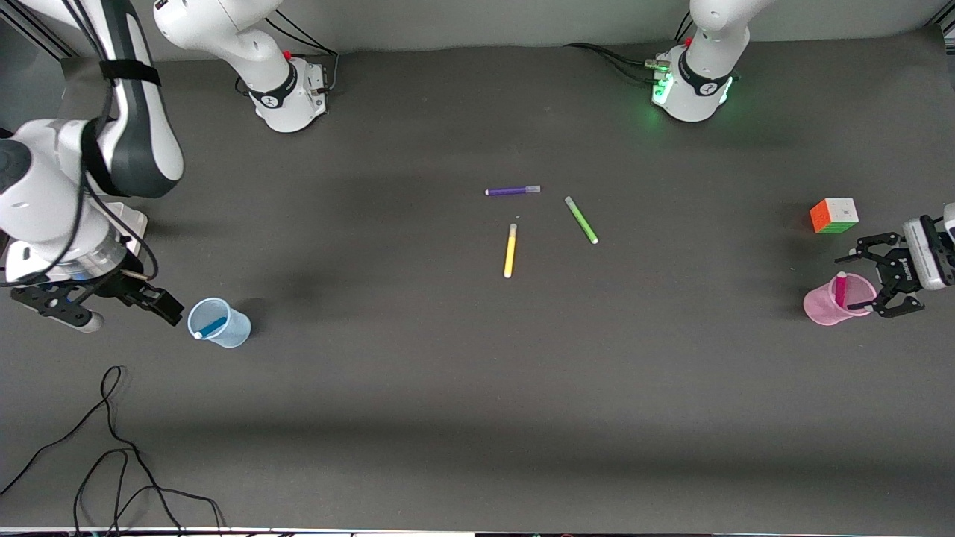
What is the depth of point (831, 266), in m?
1.075
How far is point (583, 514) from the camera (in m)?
0.932
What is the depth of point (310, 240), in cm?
115.7
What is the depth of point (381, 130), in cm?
125.6
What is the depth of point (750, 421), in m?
0.972
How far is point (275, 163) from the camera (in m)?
1.238
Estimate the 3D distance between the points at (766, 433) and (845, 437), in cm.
14.9
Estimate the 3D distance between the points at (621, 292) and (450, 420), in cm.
46.1
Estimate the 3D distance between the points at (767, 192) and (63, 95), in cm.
187.2
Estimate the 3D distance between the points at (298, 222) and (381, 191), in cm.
21.2
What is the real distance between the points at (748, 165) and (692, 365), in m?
0.518
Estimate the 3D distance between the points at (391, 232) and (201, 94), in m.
0.687
